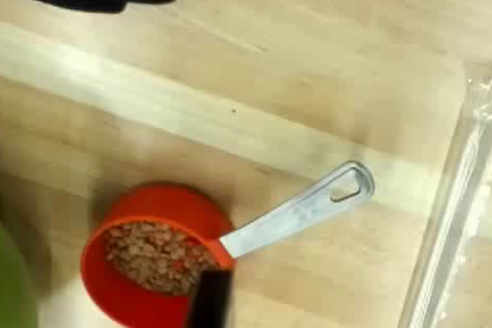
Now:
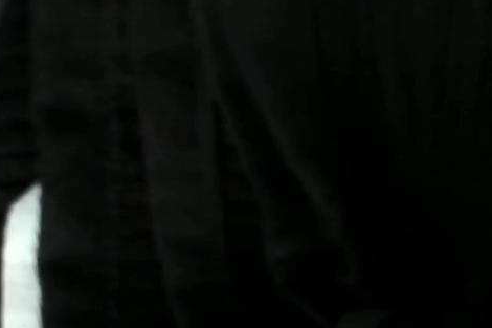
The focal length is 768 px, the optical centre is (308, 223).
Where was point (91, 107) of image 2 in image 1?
out of view
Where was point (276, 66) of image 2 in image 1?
out of view
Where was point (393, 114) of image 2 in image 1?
out of view
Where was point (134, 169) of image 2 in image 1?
out of view
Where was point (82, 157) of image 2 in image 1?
out of view
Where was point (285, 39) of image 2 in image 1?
out of view
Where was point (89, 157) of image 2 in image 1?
out of view
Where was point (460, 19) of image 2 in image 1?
out of view
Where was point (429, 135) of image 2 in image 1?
out of view
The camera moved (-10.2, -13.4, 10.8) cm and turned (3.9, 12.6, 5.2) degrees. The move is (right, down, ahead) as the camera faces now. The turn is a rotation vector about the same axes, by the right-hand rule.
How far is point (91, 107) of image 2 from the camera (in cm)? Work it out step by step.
Match in image 1: out of view, so can't triangulate
Depth ≈ 14.7 cm
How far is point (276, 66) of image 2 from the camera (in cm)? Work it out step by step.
Match in image 1: out of view, so can't triangulate
Depth ≈ 14.6 cm
